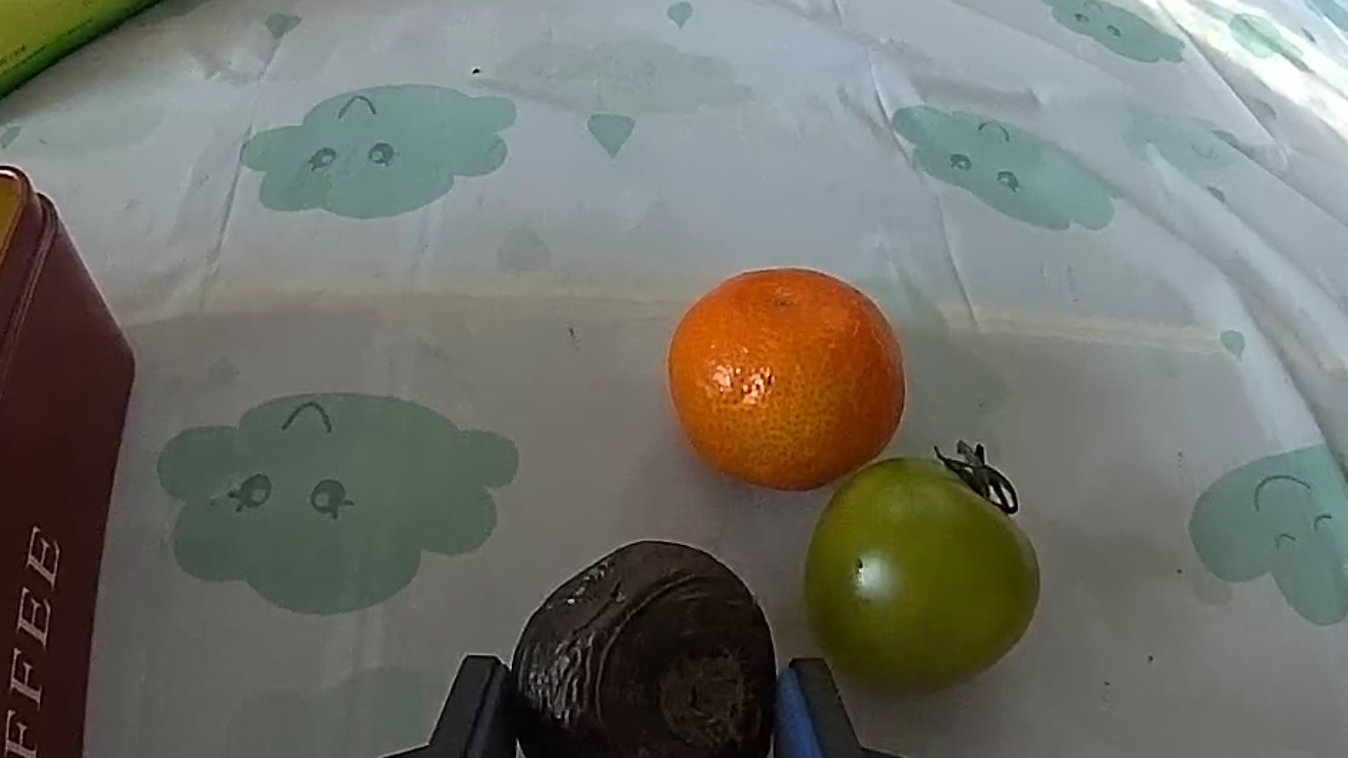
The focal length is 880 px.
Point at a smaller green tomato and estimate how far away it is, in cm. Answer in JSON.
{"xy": [918, 572], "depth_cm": 12.1}
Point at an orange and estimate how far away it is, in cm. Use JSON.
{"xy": [782, 366], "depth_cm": 13.7}
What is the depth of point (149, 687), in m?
0.13
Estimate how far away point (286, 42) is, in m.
0.22
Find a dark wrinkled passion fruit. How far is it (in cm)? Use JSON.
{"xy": [648, 670], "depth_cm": 11.0}
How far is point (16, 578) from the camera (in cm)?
10.8
